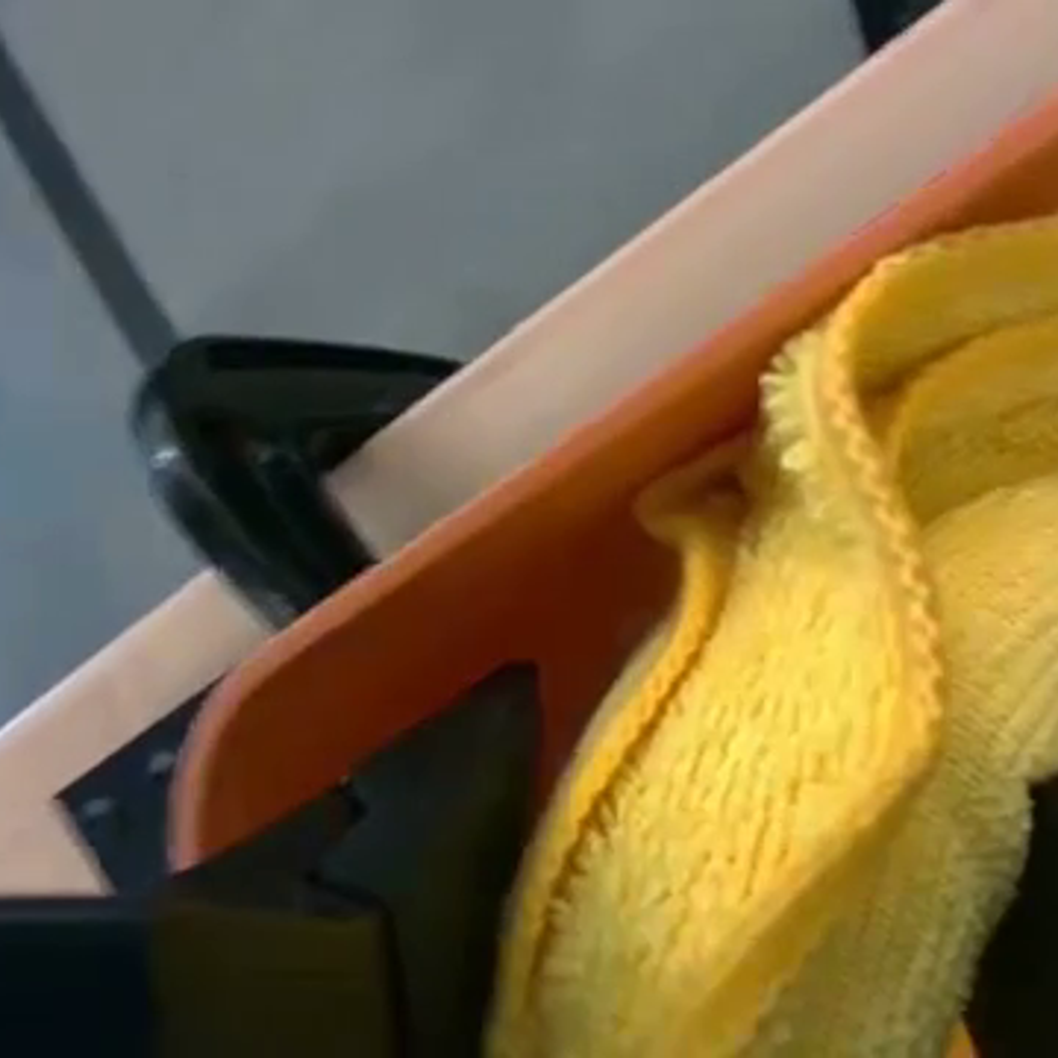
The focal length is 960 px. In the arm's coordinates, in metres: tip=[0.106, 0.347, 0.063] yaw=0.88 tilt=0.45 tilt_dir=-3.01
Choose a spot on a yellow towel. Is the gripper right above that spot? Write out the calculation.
Yellow towel: at (794, 853)
Spot straight below the gripper: (713, 703)
Gap right in the picture ≈ 0.016 m
Gap up in the picture ≈ -0.001 m
Picture right, in the arm's axes = (cos(yaw), sin(yaw)) = (cos(0.88), sin(0.88)) = (0.637, 0.771)
Picture up, in the arm's axes = (-sin(yaw), cos(yaw)) = (-0.771, 0.637)
Move = gap right · picture right + gap up · picture up = 0.016 · (0.637, 0.771) + (-0.001) · (-0.771, 0.637) = (0.011, 0.012) m
New position = tip + move = (0.106, 0.347) + (0.011, 0.012) = (0.117, 0.359) m
Distance to move = √(0.011² + 0.012²) = 0.016 m
Lined up (within 0.02 m)? 0.016 < 0.02, so yes
